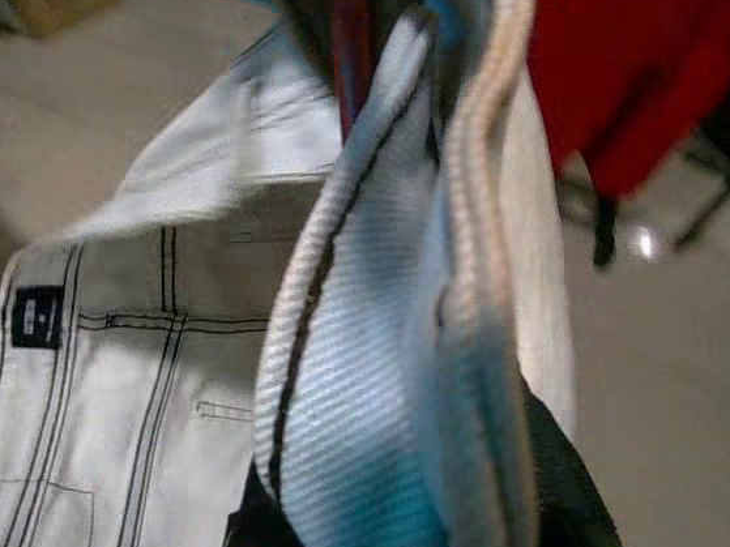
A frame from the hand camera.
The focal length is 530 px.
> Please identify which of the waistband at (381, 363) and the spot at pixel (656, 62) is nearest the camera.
The waistband at (381, 363)
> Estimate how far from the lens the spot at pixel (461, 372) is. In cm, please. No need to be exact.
6 cm
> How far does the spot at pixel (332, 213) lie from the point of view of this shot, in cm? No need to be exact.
6 cm
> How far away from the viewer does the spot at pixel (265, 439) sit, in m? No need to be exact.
0.06 m
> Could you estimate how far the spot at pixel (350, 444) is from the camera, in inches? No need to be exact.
2 in
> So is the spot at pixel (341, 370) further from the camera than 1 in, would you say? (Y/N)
Y
